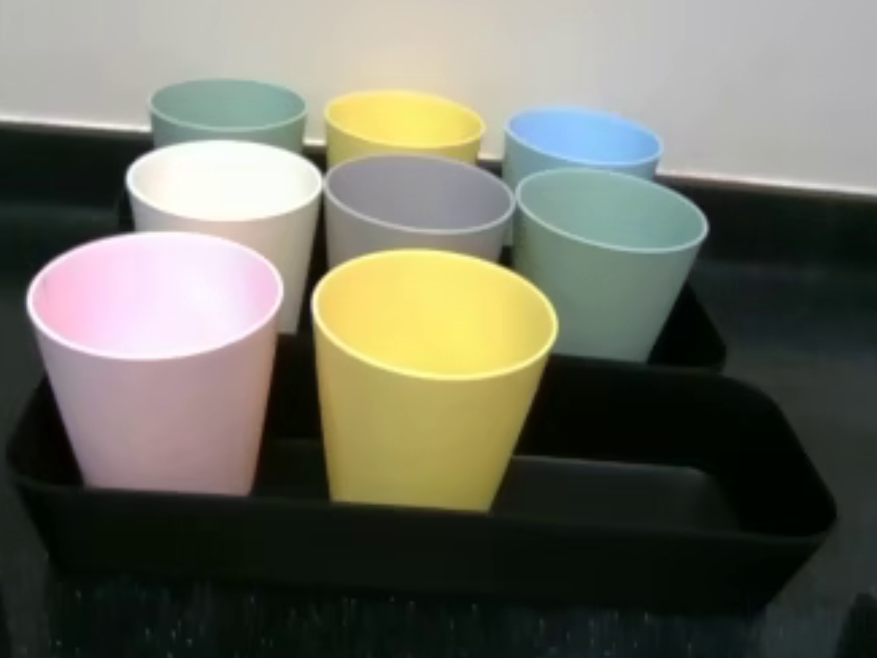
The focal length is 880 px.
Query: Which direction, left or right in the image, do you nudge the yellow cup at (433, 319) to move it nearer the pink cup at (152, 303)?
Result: Left
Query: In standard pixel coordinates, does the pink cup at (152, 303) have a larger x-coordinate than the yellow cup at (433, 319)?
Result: No
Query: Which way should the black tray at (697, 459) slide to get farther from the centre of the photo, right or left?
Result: Right
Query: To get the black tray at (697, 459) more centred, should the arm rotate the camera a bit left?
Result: No
